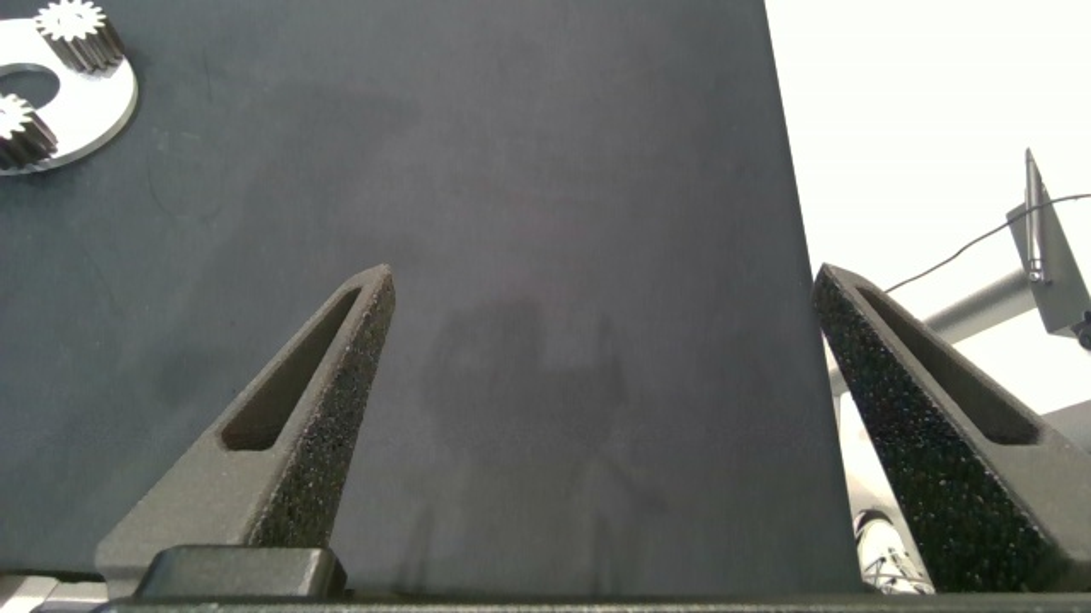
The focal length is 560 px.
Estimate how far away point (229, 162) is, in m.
0.392
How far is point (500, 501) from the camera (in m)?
0.329
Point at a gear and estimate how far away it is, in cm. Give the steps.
Pixel: (28, 142)
Opposite edges: (28, 103), (28, 164)
Span in pixels = 164 − 103 = 61 px
True span ≈ 3.8 cm
Distance from the camera = focal length × true span ÷ span in pixels = 560 × 3.8 ÷ 61 = 34.9 cm
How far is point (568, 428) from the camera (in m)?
0.355
